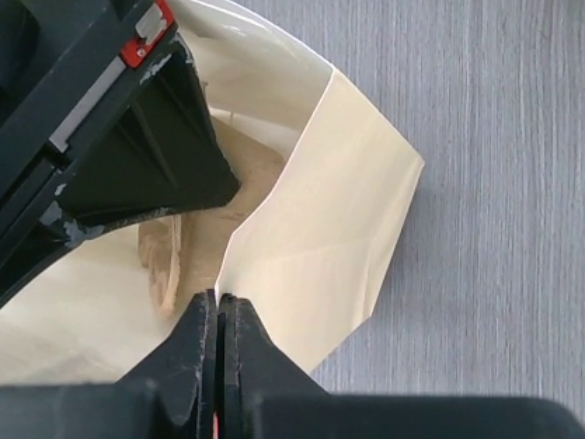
Looking at point x=190, y=236 and the grey table seen at x=514, y=260, the camera sits closer to point x=190, y=236.
The z-distance from the camera to point x=375, y=432 is 3.4 centimetres.
Of point x=406, y=233 and point x=86, y=126, the one in front from the camera's view is point x=86, y=126.
As for point x=354, y=49 and point x=11, y=6, the farther away is point x=354, y=49.
The depth at point x=61, y=90 is 12.6 centimetres.
Between the grey table seen at x=514, y=260 and point x=86, y=126, the distance is 34.8 centimetres.
